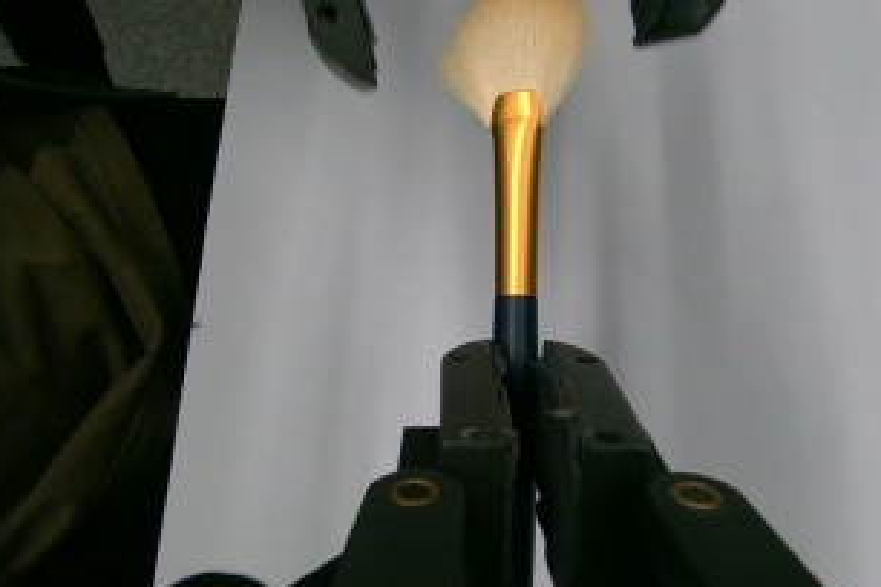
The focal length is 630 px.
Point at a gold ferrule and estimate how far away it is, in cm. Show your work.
Pixel: (516, 107)
Edge pixels: (516, 93), (516, 294)
Apparent span = 294 − 93 = 201 px
Real span ≈ 2.8 cm
Depth = focal length × real span ÷ apparent span = 630 × 2.8 ÷ 201 = 8.8 cm
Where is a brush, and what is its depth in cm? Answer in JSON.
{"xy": [511, 61], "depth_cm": 8.8}
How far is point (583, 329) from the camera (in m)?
0.225
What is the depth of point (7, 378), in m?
0.246
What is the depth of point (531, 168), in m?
0.089
